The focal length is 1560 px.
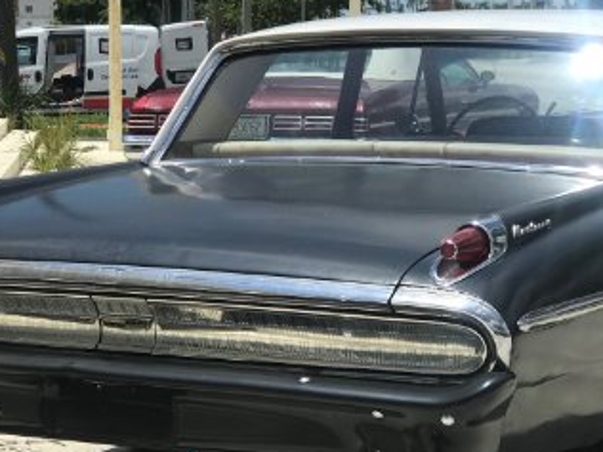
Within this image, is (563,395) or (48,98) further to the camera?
(48,98)

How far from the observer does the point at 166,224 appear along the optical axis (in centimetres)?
444

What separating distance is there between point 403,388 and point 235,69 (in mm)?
2302

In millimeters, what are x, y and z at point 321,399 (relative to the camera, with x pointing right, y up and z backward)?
(50, -431, -3872)

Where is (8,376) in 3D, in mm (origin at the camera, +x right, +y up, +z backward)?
(-789, -407, -4258)

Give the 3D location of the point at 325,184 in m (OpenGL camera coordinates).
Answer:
(0.08, 0.13, -4.93)

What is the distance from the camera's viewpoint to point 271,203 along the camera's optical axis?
4654 millimetres

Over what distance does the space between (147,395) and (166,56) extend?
2430cm

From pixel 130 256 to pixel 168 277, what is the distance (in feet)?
0.55

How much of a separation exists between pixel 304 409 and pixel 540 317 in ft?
2.14

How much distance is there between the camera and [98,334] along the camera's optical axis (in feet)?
13.9

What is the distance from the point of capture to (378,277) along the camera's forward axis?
391 centimetres

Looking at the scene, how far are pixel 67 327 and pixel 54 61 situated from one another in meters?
30.3

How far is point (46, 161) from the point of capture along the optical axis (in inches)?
496

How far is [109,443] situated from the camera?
13.8 feet

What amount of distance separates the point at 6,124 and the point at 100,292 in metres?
14.1

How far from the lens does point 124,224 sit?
176 inches

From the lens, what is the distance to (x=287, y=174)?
5.19 metres

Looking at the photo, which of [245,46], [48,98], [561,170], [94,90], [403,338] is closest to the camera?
[403,338]

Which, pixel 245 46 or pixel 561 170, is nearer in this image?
pixel 561 170

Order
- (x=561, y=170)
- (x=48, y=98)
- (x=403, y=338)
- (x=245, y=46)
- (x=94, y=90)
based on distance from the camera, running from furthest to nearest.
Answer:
(x=94, y=90) > (x=48, y=98) > (x=245, y=46) > (x=561, y=170) > (x=403, y=338)

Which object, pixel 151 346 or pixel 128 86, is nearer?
pixel 151 346

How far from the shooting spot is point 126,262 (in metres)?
4.19
